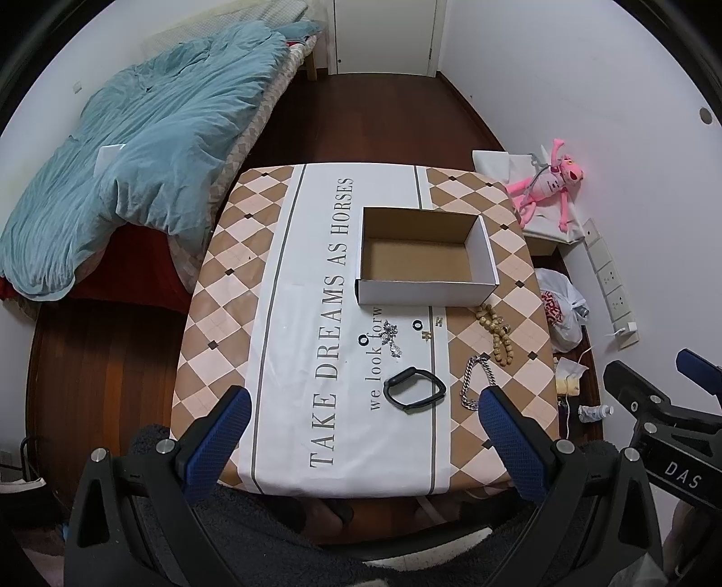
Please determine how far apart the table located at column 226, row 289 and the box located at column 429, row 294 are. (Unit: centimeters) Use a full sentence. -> The actual distance between the table located at column 226, row 289 and the box located at column 429, row 294 is close to 30.2 centimeters.
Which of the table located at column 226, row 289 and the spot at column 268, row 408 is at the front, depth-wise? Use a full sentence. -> Between the table located at column 226, row 289 and the spot at column 268, row 408, the one more in the foreground is the spot at column 268, row 408.
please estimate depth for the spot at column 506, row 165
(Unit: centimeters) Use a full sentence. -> The range from the camera to the spot at column 506, row 165 is 89.1 centimeters.
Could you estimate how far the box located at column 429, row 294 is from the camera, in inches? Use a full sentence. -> From the viewpoint of this photo, the box located at column 429, row 294 is 13.9 inches away.
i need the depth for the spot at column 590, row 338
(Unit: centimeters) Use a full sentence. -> In this image, the depth of the spot at column 590, row 338 is roughly 72.4 centimeters.
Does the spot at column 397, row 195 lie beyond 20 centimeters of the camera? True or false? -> true
